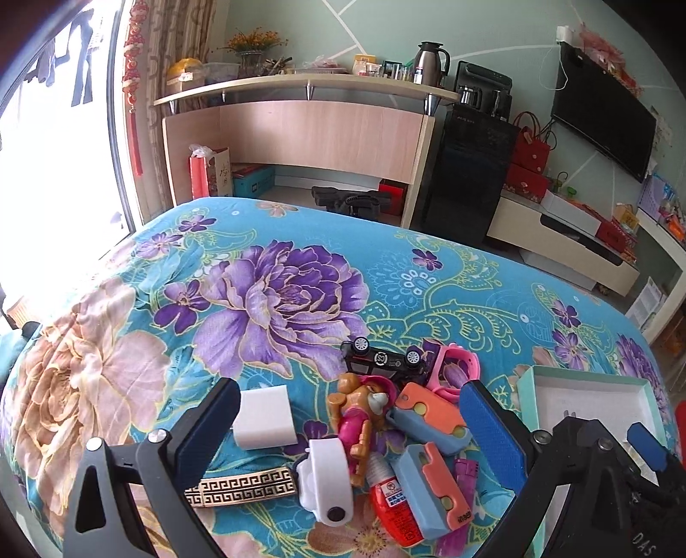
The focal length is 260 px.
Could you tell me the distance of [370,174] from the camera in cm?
130.1

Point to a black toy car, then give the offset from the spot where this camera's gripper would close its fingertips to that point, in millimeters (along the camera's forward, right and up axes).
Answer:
[384,364], offset (71, 29, -13)

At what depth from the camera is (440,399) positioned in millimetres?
190

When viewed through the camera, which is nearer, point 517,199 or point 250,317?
point 250,317

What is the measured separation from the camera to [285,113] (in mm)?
1130

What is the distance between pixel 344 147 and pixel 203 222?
110.8 cm

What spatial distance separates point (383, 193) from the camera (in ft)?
4.33

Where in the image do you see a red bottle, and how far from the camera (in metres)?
(397, 507), 0.128 metres

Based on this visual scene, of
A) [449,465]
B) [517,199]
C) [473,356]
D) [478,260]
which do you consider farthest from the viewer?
[517,199]

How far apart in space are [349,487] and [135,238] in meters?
0.46

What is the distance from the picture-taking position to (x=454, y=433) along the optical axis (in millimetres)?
170

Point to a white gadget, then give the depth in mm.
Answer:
[327, 485], 113 mm

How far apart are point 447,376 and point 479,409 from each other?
5.83 inches

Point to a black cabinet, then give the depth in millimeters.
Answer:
(467, 172), 1000 millimeters

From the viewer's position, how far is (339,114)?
1092 millimetres

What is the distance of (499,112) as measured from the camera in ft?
2.74

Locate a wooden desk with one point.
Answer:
(309, 133)

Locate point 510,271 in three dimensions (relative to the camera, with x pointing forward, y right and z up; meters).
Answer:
(0.360, 0.258, 0.049)

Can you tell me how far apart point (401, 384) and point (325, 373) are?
0.06m

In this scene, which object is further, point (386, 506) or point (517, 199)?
point (517, 199)

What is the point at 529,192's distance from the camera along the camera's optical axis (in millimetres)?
1106

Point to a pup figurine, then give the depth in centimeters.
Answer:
(358, 423), 15.1 centimeters

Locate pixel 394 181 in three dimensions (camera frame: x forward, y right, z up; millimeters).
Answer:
(1342, 259, 676)
